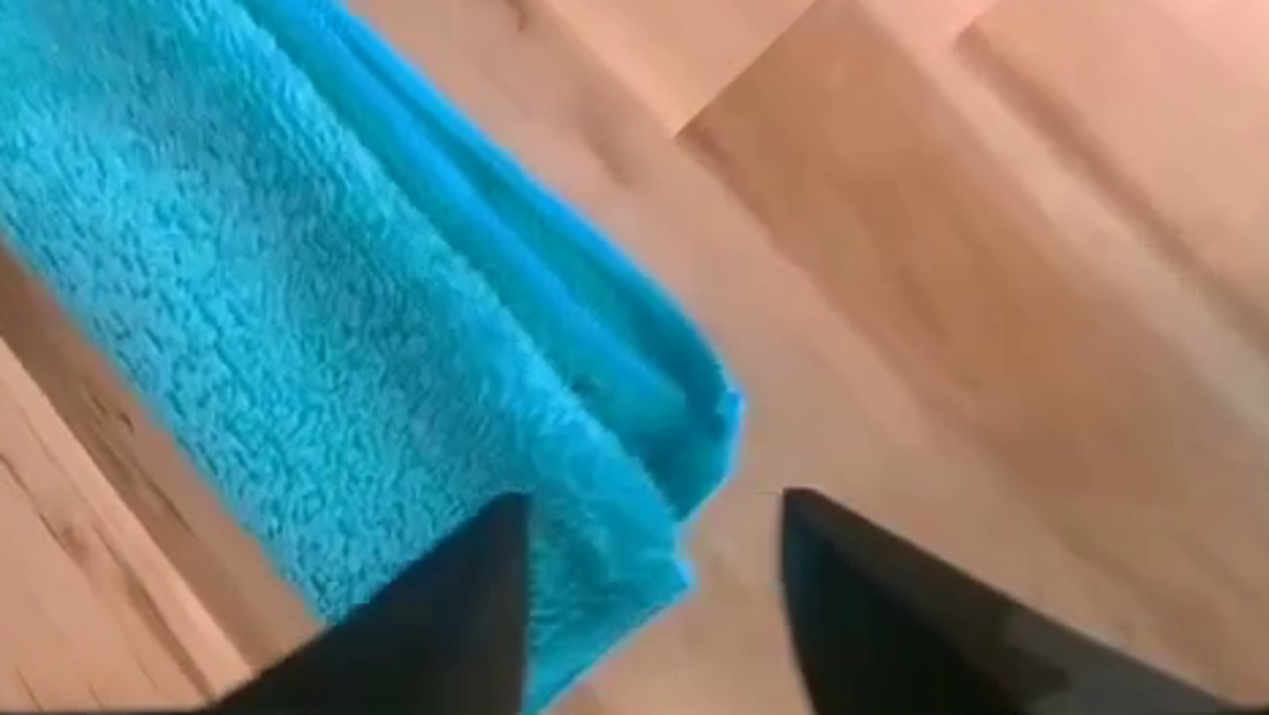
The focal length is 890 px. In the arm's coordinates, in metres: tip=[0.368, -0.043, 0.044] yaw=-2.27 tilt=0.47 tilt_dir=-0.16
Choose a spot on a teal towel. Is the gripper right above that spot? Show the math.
Teal towel: pixel (398, 352)
Going straight down, the gripper lands at: (707, 493)
Offset right in the image ≈ -0.055 m
Offset up in the image ≈ 0.025 m
Image right, in the arm's axes = (cos(yaw), sin(yaw)) = (cos(-2.27), sin(-2.27)) = (-0.644, -0.765)
Image up, in the arm's axes = (-sin(yaw), cos(yaw)) = (0.765, -0.644)
Move = offset right * image right + offset up * image up = -0.055 * (-0.644, -0.765) + 0.025 * (0.765, -0.644) = (0.055, 0.026) m
New position = tip + move = (0.368, -0.043) + (0.055, 0.026) = (0.423, -0.017) m
Length of the move = sqrt(0.055^2 + 0.026^2) = 0.061 m
Lined up (within 0.02 m)? 0.061 >= 0.02, so no
